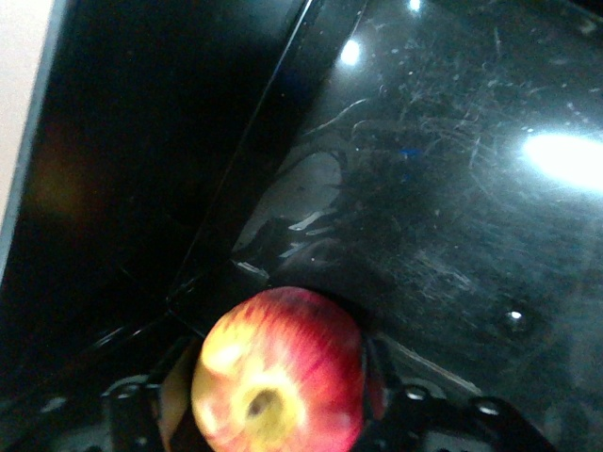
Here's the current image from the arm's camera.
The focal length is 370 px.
**Question:** Answer this for the image: point 472,40 closer to the camera than point 414,358?
A. No
B. Yes
**Answer:** B.

**Question:** what depth is point 467,240 at
A. 227 mm
B. 109 mm
C. 157 mm
**Answer:** C.

**Question:** What's the range from the camera to point 559,413?
A. 91 mm
B. 51 mm
C. 163 mm
**Answer:** C.

**Question:** What's the range from the camera to point 301,44?
A. 158 mm
B. 242 mm
C. 370 mm
**Answer:** A.

**Question:** Camera distance of point 83,248?
A. 127 mm
B. 259 mm
**Answer:** A.

**Question:** Let me check the distance from point 467,240 to point 83,248.
A. 238 mm
B. 96 mm
C. 151 mm
**Answer:** C.

